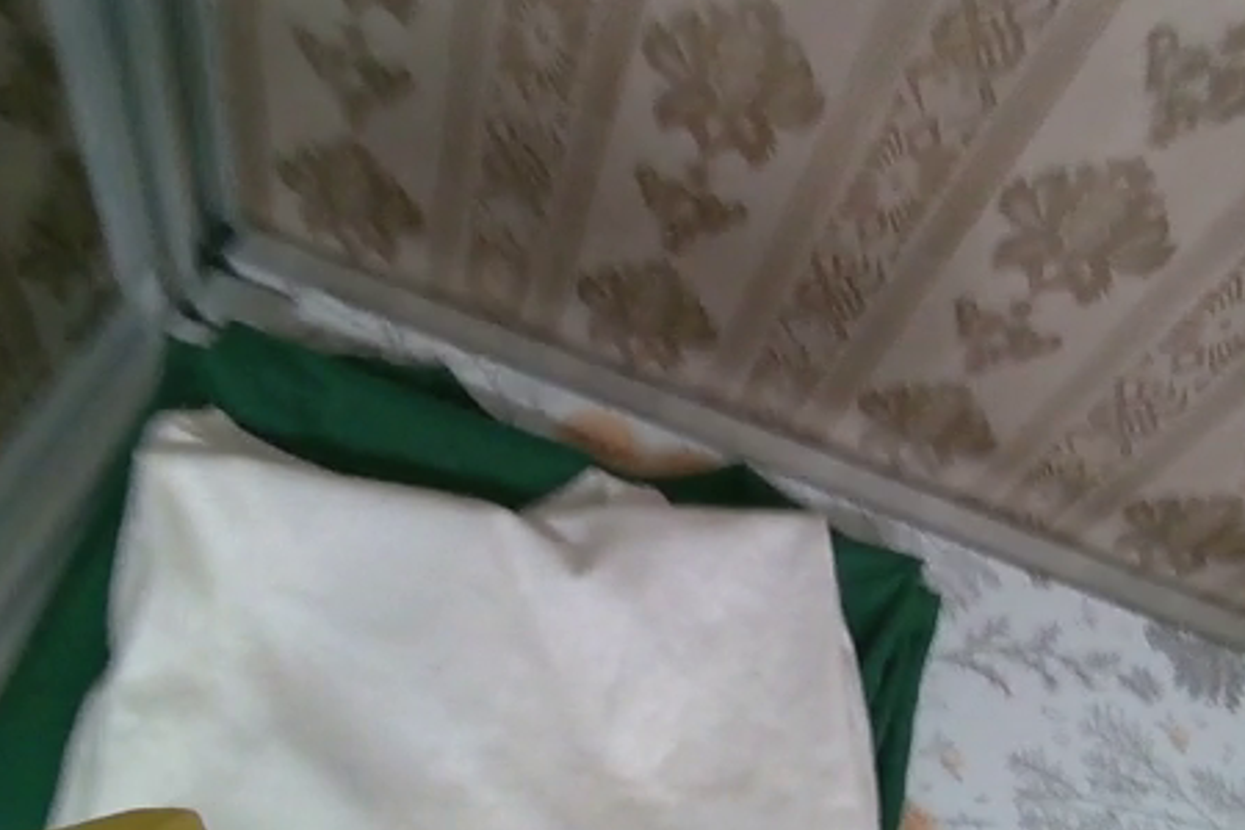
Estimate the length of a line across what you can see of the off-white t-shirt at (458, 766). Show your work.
Physical size ≈ 25.5 cm
Edges: (67, 766), (870, 766)
Size in the image = 870 − 67 = 803 px
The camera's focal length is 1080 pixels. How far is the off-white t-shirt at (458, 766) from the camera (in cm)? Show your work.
Distance = focal length × physical size / size in the image = 1080 × 25.5 / 803 = 34.3 cm
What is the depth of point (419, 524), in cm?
38.2
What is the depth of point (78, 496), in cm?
42.5
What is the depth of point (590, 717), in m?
0.370
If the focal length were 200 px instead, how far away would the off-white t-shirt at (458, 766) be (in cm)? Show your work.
Distance = focal length × physical size / size in the image = 200 × 25.5 / 803 = 6.4 cm
